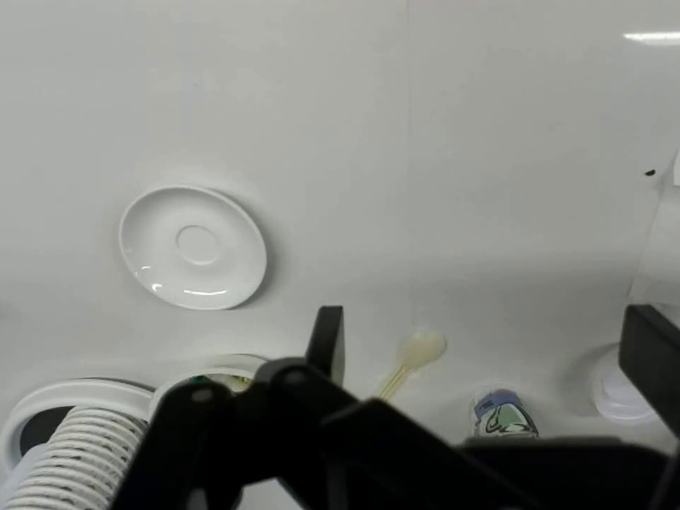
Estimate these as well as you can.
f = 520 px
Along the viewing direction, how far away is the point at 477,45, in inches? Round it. 14 inches
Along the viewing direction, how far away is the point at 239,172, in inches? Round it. 17 inches
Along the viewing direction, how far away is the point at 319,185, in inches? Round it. 16 inches
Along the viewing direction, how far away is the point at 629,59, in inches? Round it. 14 inches
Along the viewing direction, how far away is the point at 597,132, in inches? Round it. 15 inches
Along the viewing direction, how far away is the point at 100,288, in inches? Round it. 19 inches
